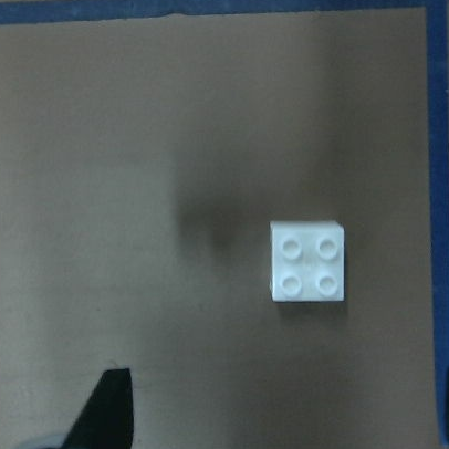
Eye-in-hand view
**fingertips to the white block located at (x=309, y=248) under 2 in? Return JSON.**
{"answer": false}

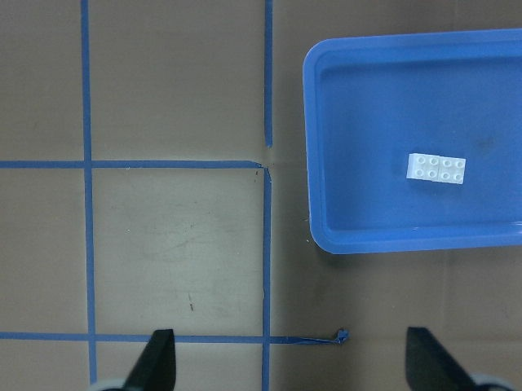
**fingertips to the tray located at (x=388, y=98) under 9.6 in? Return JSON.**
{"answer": false}

